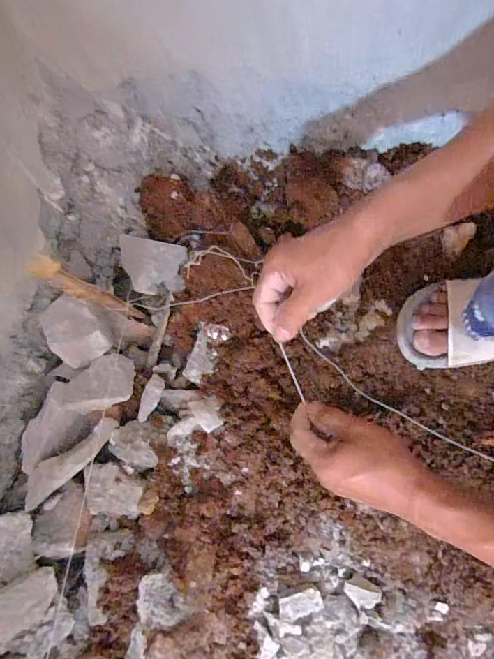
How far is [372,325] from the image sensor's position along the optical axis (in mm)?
537

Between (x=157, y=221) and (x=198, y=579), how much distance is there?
1.576 feet

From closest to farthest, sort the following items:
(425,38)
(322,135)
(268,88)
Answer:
1. (425,38)
2. (268,88)
3. (322,135)

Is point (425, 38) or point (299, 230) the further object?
point (299, 230)

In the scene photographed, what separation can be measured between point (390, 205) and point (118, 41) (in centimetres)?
41.9

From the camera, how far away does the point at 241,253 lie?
1.781 feet

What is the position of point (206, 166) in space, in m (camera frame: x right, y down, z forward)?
(-0.067, -0.267, 0.650)

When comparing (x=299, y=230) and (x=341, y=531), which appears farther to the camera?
(x=299, y=230)

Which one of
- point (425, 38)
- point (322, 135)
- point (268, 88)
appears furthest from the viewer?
point (322, 135)

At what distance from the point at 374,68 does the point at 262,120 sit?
171 mm

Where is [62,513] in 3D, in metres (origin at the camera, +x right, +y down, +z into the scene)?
(-0.241, 0.240, 0.518)

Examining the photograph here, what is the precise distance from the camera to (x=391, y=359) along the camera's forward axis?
1.735 feet

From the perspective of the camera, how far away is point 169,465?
519 millimetres

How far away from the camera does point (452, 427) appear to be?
0.49 meters

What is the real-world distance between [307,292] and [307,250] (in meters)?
0.04

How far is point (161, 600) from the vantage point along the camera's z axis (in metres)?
0.47

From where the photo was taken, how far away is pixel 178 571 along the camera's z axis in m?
0.48

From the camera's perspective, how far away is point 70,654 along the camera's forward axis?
491 mm

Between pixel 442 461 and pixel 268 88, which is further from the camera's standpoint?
pixel 268 88

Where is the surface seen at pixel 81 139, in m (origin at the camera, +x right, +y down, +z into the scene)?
(-0.251, -0.289, 0.604)

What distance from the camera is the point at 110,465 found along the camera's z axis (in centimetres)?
53.3

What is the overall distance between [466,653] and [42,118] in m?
0.86

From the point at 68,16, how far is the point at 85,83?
0.09m
